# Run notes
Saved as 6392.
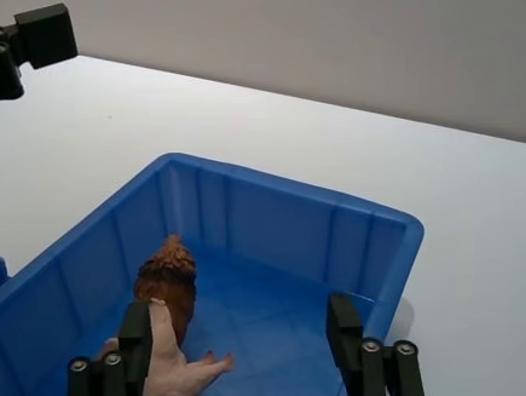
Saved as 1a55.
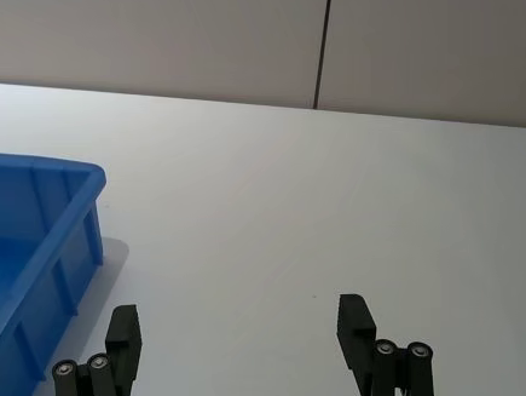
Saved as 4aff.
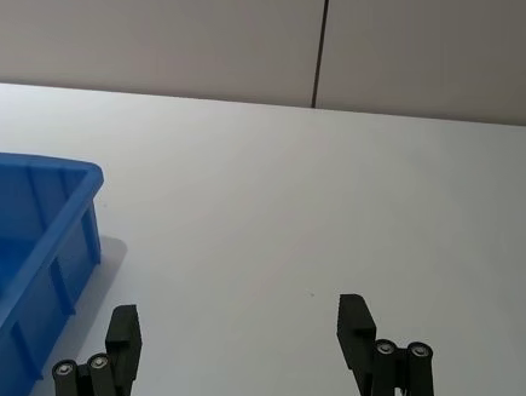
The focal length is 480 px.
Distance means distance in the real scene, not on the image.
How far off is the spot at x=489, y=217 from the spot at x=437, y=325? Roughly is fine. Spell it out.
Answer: thirteen centimetres
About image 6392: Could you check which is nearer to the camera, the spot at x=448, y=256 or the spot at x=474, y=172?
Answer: the spot at x=448, y=256
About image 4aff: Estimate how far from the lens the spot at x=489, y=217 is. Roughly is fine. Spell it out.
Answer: forty centimetres
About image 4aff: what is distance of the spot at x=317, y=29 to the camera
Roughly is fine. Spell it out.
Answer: fifty centimetres
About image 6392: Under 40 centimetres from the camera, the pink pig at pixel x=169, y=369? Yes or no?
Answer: yes
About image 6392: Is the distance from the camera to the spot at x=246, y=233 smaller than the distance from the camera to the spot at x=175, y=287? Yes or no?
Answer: no
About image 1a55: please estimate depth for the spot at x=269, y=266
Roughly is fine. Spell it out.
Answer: thirty-five centimetres
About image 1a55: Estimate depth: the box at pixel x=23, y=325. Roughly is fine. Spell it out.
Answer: twenty-three centimetres
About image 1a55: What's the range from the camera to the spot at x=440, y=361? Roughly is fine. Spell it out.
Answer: twenty-nine centimetres
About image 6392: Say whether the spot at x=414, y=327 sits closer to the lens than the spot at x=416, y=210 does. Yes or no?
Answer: yes
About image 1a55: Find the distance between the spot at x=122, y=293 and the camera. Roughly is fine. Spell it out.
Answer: thirty-two centimetres
